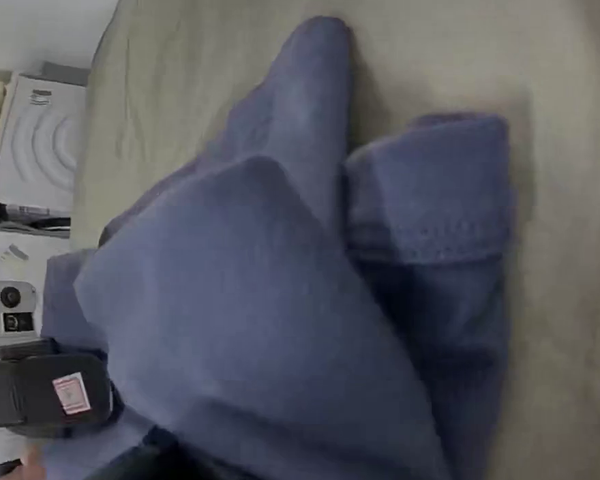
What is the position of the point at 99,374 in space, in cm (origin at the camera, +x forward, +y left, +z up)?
(14.8, 8.6, -6.1)

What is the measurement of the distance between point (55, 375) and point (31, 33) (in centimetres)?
155.3

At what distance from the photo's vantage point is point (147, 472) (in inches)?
2.72

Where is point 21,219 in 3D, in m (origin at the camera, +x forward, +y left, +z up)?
(1.112, 0.967, 0.082)

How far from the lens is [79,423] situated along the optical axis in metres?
0.14

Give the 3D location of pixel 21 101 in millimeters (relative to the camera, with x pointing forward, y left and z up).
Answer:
(1135, 1016, 548)

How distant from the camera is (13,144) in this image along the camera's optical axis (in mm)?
1086

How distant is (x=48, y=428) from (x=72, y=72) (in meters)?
1.69

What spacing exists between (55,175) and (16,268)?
36.8 cm

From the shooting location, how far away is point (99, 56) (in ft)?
3.49

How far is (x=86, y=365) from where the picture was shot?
148 mm

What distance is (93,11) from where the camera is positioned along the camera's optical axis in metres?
1.08

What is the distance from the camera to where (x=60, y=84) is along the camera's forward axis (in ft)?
4.08

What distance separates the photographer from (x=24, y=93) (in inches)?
45.24

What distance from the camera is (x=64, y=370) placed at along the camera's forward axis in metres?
0.15
